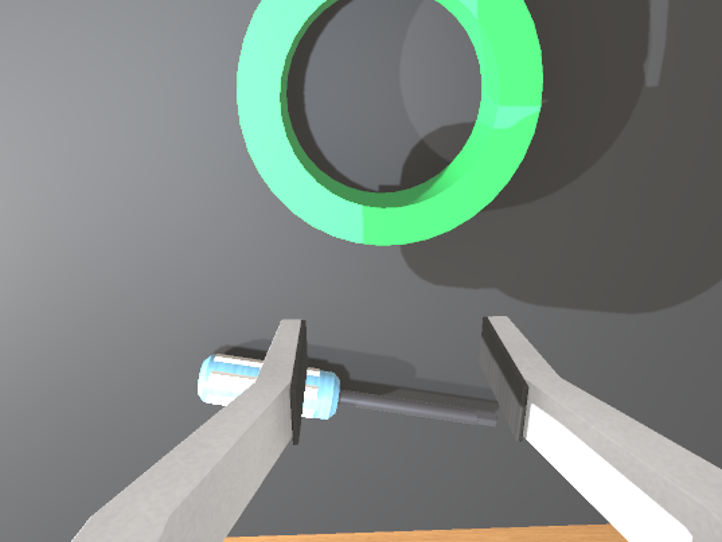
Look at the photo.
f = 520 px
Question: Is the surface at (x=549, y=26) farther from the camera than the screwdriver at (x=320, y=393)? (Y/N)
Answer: N

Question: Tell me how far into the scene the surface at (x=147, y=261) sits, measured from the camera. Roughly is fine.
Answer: about 22 centimeters

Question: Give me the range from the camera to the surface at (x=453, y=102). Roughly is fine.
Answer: about 20 centimeters

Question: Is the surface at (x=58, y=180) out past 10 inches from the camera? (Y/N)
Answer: N

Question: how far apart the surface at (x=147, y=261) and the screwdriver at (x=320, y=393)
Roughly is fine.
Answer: about 10 centimeters

